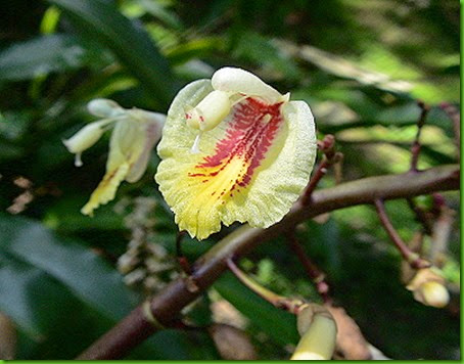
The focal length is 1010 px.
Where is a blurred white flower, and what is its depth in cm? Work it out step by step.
Pixel: (121, 145)
Endpoints: (89, 214), (133, 108)
Size in the image = sqrt((133 - 89)^2 + (214 - 108)^2) = 115 px
Actual size ≈ 2.7 cm
Distance from the camera = focal length * actual size / size in the image = 1010 * 2.7 / 115 = 23.7 cm
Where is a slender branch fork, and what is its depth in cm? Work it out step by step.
Pixel: (249, 241)
Endpoints: (78, 358), (458, 165)
Size in the image = sqrt((458 - 78)^2 + (358 - 165)^2) = 426 px
Actual size ≈ 9.1 cm
Distance from the camera = focal length * actual size / size in the image = 1010 * 9.1 / 426 = 21.6 cm
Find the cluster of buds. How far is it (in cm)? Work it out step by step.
Pixel: (144, 252)
Endpoints: (138, 197), (149, 293)
Size in the image = sqrt((149 - 138)^2 + (293 - 197)^2) = 97 px
Actual size ≈ 3.0 cm
Distance from the camera = focal length * actual size / size in the image = 1010 * 3.0 / 97 = 31.2 cm
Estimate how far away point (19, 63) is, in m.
0.34
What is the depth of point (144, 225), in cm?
31.8
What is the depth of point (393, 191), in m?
0.21
